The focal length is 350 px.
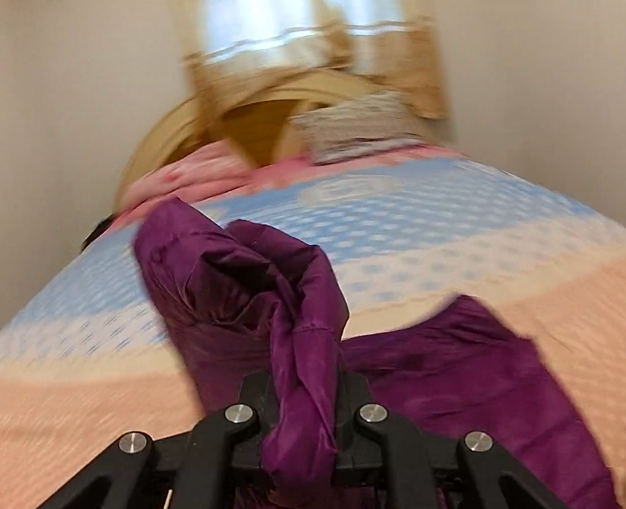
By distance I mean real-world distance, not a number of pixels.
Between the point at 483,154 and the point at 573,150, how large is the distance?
0.623 m

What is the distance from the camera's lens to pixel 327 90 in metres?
1.728

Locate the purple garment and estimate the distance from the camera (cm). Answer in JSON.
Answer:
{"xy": [483, 374], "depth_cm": 28.1}

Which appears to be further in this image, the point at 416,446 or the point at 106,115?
the point at 106,115

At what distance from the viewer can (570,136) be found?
1.386m

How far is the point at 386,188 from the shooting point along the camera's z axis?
3.378ft

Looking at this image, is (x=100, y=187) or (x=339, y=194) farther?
(x=100, y=187)

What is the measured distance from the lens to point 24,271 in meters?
1.529

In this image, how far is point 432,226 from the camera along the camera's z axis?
714mm

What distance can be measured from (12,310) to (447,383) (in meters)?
2.111

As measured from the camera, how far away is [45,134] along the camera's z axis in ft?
5.569

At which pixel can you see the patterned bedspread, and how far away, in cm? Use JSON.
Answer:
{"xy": [410, 228], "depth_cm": 72.5}

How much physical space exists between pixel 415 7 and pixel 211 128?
137.1 cm

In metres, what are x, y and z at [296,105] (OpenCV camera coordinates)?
(-0.084, -0.801, 1.756)

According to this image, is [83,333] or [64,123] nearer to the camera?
[83,333]

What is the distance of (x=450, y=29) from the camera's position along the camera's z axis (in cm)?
162.6

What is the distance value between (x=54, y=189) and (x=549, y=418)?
2.604 metres

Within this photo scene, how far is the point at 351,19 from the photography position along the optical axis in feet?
5.270

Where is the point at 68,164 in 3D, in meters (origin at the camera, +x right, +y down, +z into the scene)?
(-1.586, -0.594, 1.798)
